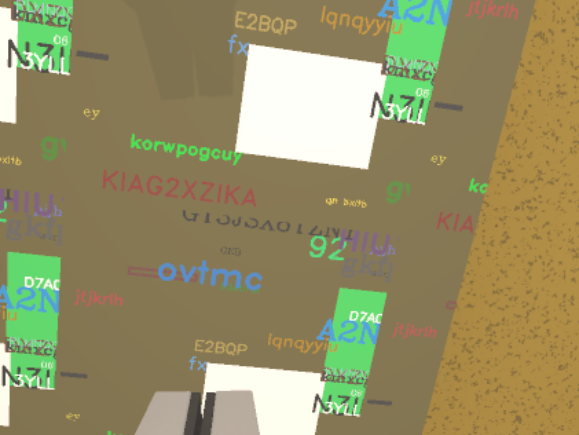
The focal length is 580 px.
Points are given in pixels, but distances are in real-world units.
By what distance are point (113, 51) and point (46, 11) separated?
0.015 meters

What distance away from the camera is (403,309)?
14.0 centimetres

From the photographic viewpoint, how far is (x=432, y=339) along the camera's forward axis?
14.4 cm

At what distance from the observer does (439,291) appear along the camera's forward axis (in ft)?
0.457

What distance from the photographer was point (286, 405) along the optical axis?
14.7 centimetres

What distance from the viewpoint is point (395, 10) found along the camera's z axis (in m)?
0.116

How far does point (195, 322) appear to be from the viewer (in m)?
0.137

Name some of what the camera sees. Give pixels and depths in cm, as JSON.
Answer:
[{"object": "book", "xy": [195, 152], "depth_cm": 12.3}]

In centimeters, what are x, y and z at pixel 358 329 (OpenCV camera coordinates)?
(1.6, 2.7, 14.1)

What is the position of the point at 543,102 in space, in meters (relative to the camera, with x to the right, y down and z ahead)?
(0.064, -0.029, 0.145)

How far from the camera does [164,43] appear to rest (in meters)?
0.115

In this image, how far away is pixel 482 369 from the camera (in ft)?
0.558
